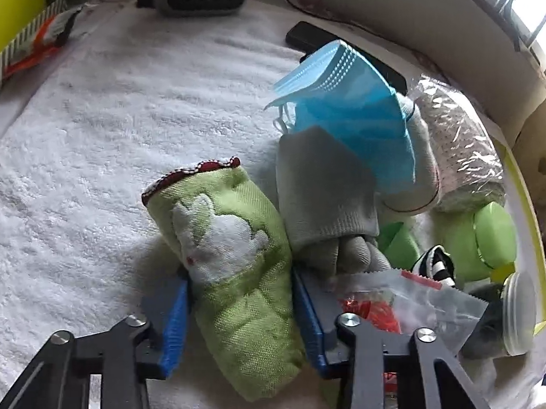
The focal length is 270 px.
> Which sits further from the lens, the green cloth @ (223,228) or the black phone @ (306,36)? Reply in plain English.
Of the pair the black phone @ (306,36) and the green cloth @ (223,228), the one farther out is the black phone.
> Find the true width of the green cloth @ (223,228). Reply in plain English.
The green cloth @ (223,228) measures 1.8 inches across.
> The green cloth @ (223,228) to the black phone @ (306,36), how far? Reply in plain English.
The distance from the green cloth @ (223,228) to the black phone @ (306,36) is 10.6 inches.
